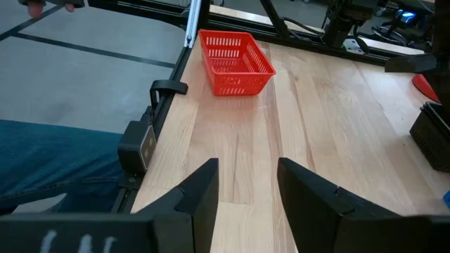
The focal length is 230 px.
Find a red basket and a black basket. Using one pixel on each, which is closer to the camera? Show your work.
Red basket: at (235, 50), depth ≈ 48.7 cm
Black basket: at (430, 130), depth ≈ 37.7 cm
Comparison: 37.7 < 48.7
Answer: black basket
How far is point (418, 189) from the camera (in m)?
0.337
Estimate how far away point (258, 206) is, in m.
0.275
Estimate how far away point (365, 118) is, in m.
0.439
